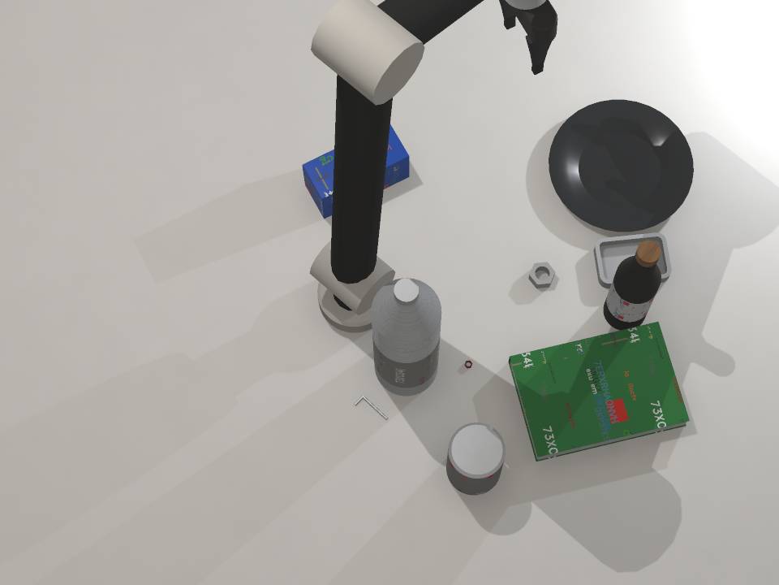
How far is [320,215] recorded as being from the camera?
2.219 metres

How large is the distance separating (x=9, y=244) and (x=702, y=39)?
3.483ft

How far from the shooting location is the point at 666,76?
90.10 inches

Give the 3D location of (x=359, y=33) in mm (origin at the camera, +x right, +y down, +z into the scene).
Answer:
(-29, -256, 1529)

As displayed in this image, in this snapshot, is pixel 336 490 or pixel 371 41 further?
pixel 336 490

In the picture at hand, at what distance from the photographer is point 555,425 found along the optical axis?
2084 millimetres

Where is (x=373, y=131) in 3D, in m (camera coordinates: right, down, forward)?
(-0.017, -0.174, 1.666)

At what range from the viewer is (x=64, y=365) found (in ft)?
7.047

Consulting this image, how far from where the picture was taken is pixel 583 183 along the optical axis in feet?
7.310

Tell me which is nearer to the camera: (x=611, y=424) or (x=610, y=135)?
(x=611, y=424)

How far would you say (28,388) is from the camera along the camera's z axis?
2.137 m

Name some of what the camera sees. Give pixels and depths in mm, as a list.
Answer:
- bottle (406, 335): 1899 mm
- plate (621, 166): 2236 mm

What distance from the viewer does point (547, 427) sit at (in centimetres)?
208.3

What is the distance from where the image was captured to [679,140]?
223.5 centimetres

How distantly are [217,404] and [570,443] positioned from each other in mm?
486

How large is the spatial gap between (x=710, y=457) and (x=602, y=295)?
0.886ft

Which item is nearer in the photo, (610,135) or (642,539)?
(642,539)

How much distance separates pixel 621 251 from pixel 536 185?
15.6 cm
